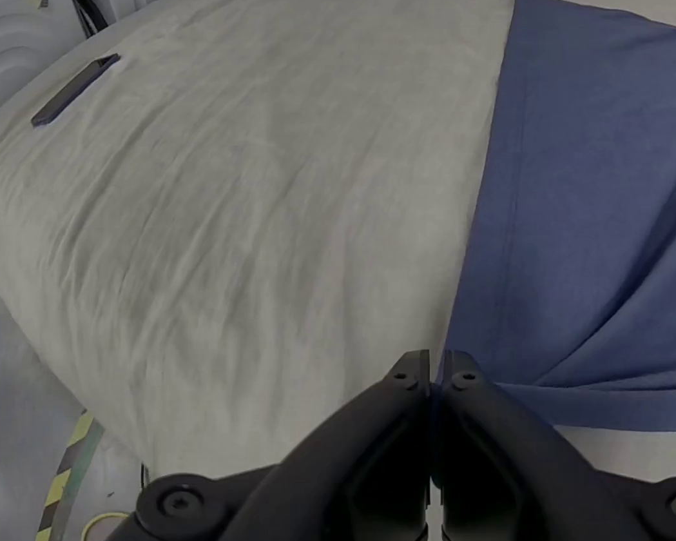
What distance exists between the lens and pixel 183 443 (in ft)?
0.48

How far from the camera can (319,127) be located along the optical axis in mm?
234

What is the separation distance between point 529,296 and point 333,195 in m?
0.12

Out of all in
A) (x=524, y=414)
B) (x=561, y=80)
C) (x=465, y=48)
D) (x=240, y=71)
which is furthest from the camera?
(x=240, y=71)

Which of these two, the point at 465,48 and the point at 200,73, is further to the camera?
the point at 200,73

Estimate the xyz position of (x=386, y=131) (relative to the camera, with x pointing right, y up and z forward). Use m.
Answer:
(0.029, 0.088, 0.218)

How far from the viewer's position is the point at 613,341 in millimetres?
119

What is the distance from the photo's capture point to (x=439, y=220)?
6.86 inches

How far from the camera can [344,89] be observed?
0.839 feet

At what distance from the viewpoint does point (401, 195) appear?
0.19 meters

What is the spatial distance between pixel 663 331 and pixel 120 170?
14.21 inches

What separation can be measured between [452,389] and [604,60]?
31.3 centimetres

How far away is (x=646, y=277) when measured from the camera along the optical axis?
0.416ft

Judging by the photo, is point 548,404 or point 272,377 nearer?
point 548,404

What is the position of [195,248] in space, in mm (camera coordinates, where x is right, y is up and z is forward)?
(-81, 9, 200)

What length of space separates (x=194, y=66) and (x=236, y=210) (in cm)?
24.8

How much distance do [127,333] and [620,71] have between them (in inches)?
15.66

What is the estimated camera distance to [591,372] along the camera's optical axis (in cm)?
11.8

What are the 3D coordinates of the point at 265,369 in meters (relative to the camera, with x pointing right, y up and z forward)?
(-0.032, -0.043, 0.156)

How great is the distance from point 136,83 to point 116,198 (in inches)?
8.17

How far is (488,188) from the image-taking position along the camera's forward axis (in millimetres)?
176

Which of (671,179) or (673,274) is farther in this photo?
(671,179)

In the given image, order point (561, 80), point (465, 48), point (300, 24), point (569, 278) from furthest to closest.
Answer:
point (300, 24)
point (465, 48)
point (561, 80)
point (569, 278)
